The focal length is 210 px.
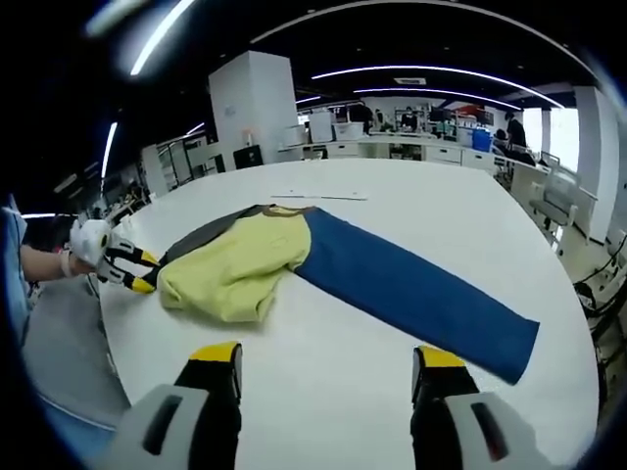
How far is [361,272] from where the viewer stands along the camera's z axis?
0.832 feet

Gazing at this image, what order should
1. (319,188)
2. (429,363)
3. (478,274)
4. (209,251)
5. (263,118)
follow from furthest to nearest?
(263,118) → (319,188) → (209,251) → (478,274) → (429,363)

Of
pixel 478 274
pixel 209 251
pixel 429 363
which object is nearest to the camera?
pixel 429 363

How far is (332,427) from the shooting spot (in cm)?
11.3

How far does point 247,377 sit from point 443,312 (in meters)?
0.202

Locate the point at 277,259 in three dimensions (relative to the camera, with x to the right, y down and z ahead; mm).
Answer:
(-63, 11, 273)

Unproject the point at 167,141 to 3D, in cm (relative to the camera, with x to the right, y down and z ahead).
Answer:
(-457.2, -320.1, 405.8)

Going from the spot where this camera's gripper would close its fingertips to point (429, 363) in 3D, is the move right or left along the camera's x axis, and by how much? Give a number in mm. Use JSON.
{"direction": "right", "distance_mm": 39}

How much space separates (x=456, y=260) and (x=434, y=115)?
599.5 cm

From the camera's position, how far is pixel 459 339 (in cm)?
15.1

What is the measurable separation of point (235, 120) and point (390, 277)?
331.6cm

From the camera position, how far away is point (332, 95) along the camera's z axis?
16.840ft

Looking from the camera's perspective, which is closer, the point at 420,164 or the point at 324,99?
the point at 420,164

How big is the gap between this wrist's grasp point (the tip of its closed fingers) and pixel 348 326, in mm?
71

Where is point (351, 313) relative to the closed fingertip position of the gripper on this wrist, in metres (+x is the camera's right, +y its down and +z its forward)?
(0.017, 0.010, 0.080)

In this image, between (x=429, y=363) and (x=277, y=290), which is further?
(x=277, y=290)

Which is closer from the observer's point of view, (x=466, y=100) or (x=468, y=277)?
(x=468, y=277)

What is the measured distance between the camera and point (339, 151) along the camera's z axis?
2226mm

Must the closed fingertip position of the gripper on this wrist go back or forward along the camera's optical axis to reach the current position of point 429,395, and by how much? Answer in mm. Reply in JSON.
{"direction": "back", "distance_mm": 69}

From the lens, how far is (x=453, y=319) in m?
0.172

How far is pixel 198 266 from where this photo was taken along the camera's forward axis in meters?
0.274

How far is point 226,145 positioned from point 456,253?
138.03 inches

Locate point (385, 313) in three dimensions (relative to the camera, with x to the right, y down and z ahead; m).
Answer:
(0.062, 0.063, 0.196)

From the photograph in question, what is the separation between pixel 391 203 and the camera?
43.9 centimetres

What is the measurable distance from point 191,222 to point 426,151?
220.3 cm

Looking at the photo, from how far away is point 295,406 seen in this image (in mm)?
130

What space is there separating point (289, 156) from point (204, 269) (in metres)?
3.088
